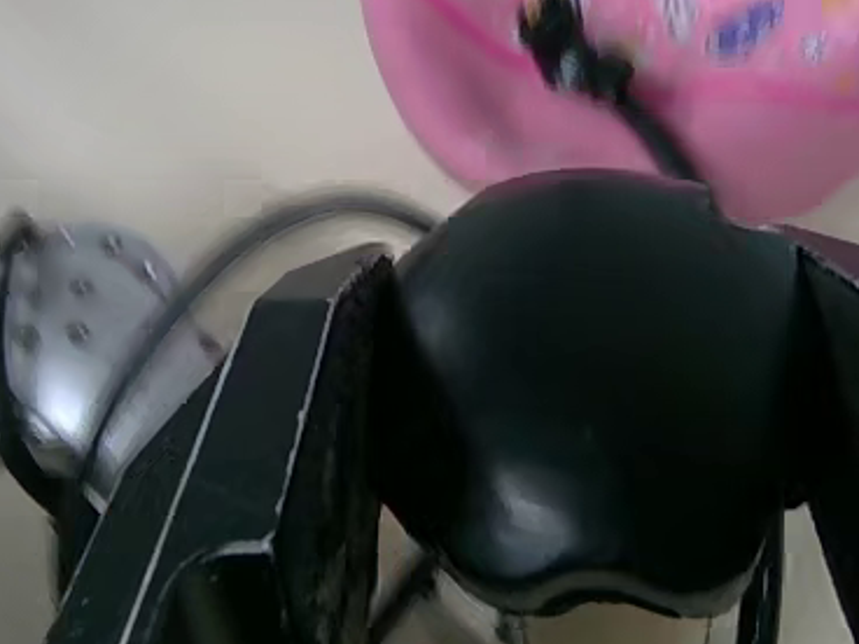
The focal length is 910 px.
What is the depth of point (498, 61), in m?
0.271
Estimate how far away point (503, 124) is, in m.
0.264
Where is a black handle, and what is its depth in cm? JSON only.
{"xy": [589, 404], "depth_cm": 7.4}
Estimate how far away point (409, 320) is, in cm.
8.4
